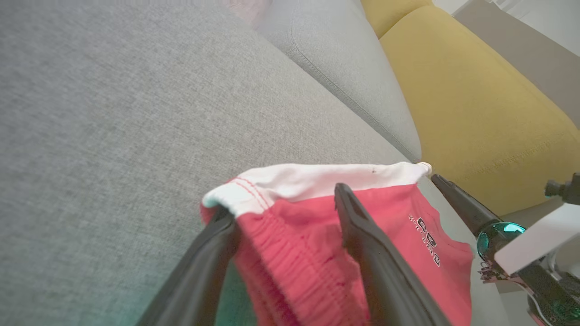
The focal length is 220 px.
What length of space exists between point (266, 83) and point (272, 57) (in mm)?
65

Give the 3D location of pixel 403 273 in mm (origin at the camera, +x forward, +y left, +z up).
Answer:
(62, -32, -29)

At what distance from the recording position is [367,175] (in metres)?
0.190

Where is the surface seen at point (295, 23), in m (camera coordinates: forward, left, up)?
(0.485, -0.012, 0.332)

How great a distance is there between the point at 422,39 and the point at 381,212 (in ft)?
3.903

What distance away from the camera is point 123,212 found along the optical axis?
9.1 cm

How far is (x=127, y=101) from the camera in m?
0.113

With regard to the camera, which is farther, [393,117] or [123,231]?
[393,117]

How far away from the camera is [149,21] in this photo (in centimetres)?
14.9

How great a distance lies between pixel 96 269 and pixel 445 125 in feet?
2.895

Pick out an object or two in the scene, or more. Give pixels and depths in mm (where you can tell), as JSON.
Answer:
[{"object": "yellow cushion", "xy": [475, 100], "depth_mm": 675}, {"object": "gathered waistband", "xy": [294, 257]}]

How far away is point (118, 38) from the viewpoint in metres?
0.127

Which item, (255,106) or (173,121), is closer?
(173,121)

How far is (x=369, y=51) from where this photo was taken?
71.8 centimetres

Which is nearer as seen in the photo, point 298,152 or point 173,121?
point 173,121

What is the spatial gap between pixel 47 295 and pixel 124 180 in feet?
0.157

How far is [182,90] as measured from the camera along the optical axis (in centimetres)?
13.8

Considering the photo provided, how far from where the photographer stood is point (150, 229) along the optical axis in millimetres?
95
